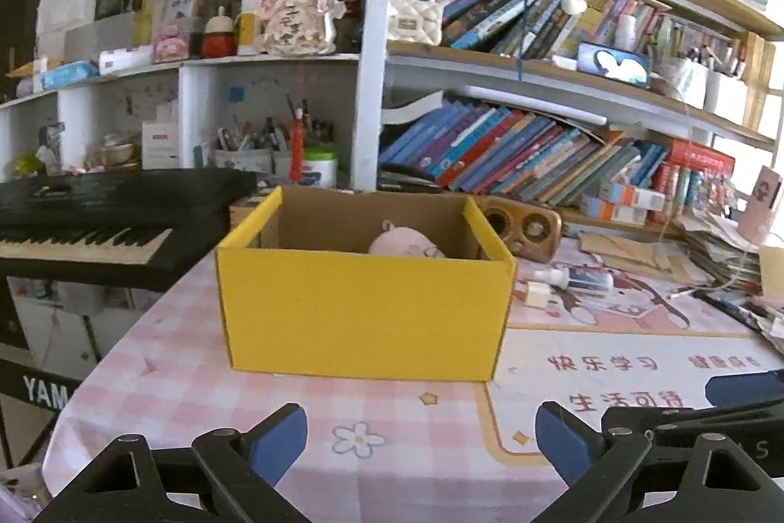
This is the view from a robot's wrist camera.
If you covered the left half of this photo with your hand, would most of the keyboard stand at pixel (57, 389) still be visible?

no

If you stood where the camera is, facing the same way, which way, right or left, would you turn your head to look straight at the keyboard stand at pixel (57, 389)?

left

